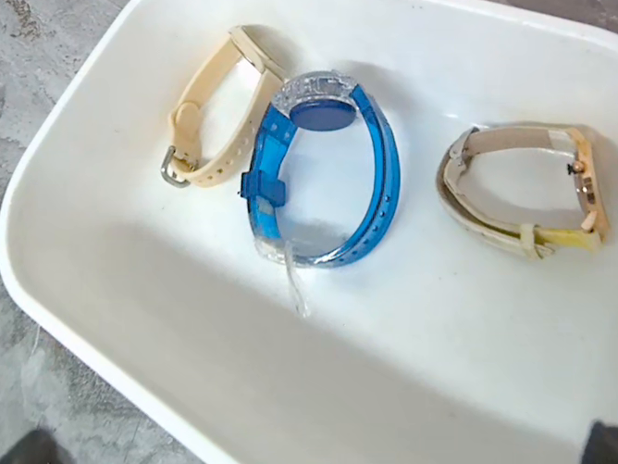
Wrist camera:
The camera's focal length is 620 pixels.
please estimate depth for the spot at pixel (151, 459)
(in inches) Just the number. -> 11.1
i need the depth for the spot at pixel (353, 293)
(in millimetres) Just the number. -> 267
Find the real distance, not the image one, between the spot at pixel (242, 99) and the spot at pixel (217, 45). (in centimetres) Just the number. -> 2.9
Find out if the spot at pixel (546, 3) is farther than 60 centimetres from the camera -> No
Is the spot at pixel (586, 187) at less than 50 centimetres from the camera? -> Yes
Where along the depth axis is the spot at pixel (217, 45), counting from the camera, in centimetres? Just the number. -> 30.8
